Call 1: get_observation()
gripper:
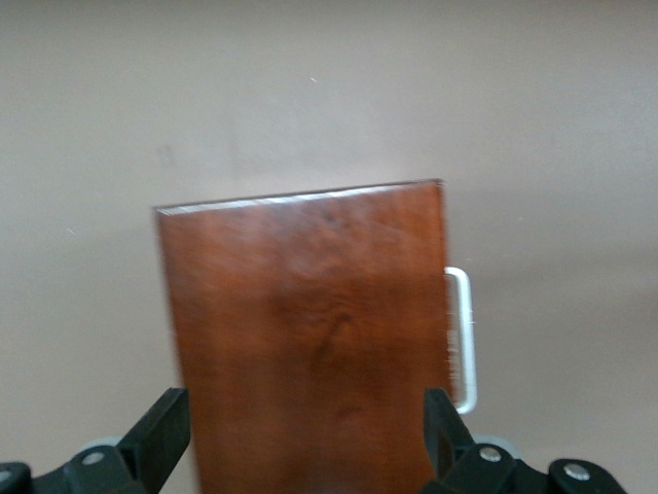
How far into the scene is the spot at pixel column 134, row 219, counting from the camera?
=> 55.3 centimeters
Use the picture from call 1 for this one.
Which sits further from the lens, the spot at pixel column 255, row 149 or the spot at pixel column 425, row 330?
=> the spot at pixel column 255, row 149
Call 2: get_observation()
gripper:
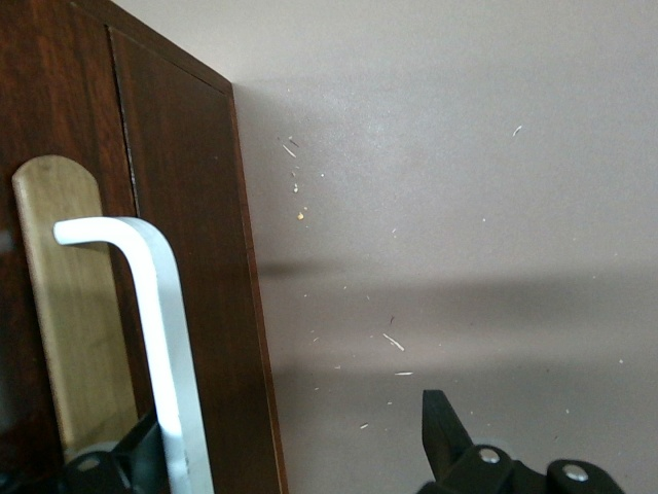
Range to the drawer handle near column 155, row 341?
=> 12.0 centimeters
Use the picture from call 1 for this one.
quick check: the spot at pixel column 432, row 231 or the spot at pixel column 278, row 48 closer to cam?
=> the spot at pixel column 432, row 231
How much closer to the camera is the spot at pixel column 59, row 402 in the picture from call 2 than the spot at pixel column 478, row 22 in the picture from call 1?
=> 42.9 centimeters
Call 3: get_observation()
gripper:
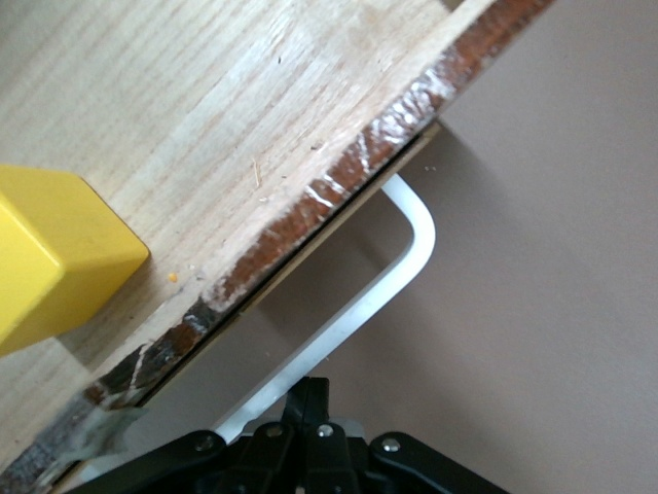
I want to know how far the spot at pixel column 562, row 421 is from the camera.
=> 26.8 centimeters
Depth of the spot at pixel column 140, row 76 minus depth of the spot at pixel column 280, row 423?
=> 4.7 centimeters
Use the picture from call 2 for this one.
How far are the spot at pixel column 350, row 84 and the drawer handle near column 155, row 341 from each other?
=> 19.7 centimeters
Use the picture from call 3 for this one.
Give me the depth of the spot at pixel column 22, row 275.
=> 12.8 centimeters
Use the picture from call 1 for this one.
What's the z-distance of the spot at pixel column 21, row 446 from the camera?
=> 57.8 centimeters
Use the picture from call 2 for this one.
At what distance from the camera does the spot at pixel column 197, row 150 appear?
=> 21.6 centimeters
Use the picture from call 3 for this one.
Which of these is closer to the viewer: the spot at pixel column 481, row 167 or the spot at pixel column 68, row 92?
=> the spot at pixel column 68, row 92
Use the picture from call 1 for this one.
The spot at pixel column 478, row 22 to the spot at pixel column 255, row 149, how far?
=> 35.6 centimeters
